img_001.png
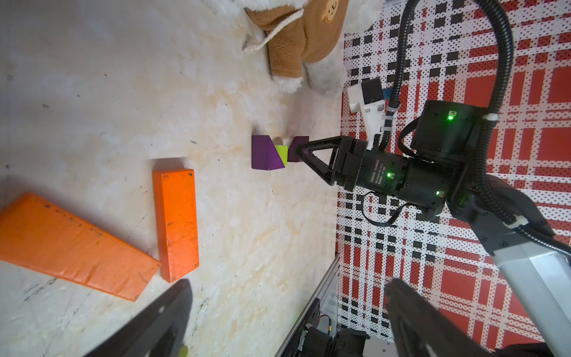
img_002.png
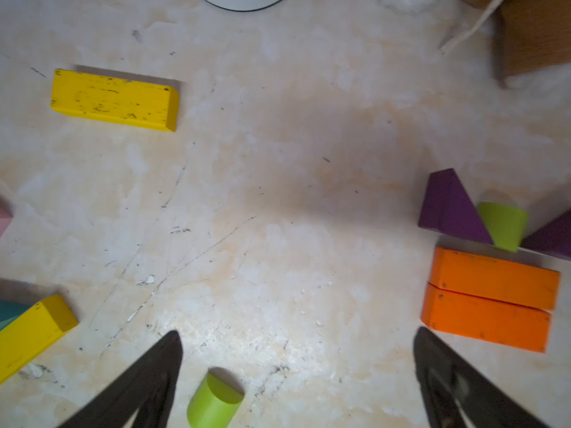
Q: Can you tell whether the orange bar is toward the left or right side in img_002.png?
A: Right.
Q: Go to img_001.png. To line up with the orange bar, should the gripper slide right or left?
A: Left.
